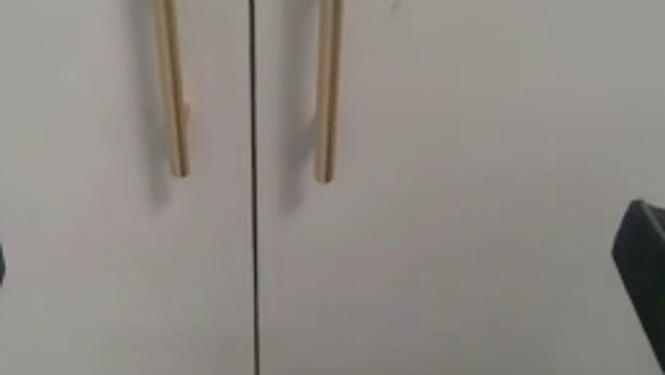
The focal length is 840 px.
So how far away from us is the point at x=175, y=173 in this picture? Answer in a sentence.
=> Its depth is about 0.458 m.
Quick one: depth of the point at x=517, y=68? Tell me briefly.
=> 0.430 m from the camera.
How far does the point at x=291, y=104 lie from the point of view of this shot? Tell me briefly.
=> Roughly 0.440 m.
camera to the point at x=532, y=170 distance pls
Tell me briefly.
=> About 0.471 m.
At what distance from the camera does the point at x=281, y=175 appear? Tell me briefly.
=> 0.469 m or so.
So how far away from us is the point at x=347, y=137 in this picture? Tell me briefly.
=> Roughly 0.454 m from the viewpoint.
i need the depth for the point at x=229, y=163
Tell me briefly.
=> Around 0.462 m.
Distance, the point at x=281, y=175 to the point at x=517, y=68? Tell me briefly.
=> Approximately 0.135 m.
